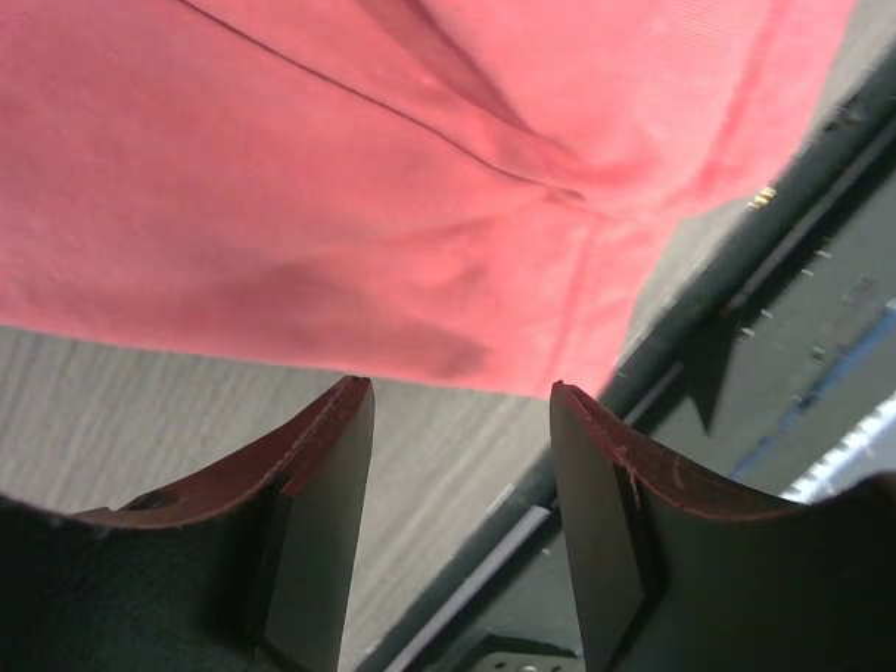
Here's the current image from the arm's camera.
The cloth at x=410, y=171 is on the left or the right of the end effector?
Left
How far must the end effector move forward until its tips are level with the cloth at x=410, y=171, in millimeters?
30 mm
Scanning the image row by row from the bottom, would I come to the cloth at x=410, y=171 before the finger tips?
No
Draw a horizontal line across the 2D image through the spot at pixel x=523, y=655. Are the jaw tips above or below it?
Above
